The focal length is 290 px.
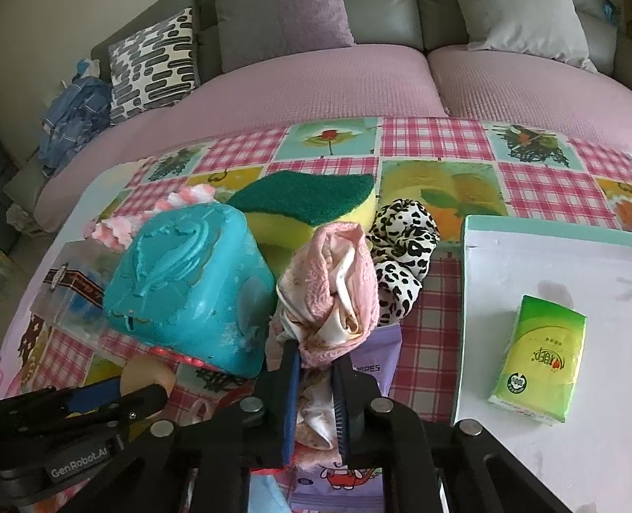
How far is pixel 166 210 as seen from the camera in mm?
160

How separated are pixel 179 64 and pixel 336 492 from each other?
1113 millimetres

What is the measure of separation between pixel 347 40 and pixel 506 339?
2.569ft

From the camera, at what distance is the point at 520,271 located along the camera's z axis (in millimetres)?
162

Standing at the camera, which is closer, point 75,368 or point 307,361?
point 307,361

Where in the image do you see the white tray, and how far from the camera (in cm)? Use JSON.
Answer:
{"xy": [543, 270], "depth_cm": 15.7}

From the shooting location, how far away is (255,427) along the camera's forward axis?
0.230ft

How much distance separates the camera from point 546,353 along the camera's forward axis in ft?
0.355

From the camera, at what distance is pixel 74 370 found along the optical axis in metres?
0.207

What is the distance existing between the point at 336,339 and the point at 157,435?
6.8 centimetres

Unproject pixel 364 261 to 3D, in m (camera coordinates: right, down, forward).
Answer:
(0.018, 0.002, 0.107)

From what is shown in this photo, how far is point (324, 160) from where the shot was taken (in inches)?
11.57

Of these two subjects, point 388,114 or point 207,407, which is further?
point 388,114

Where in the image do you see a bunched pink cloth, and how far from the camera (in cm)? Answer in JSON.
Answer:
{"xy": [335, 289], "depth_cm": 10.4}

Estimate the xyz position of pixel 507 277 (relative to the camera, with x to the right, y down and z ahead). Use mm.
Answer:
(128, 12, 164)

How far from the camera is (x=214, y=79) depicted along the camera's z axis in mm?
730

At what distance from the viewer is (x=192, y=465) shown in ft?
0.194

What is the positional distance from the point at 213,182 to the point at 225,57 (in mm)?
663

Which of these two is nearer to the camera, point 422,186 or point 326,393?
point 326,393

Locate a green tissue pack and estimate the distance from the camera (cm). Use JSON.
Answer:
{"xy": [538, 360], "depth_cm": 10.8}
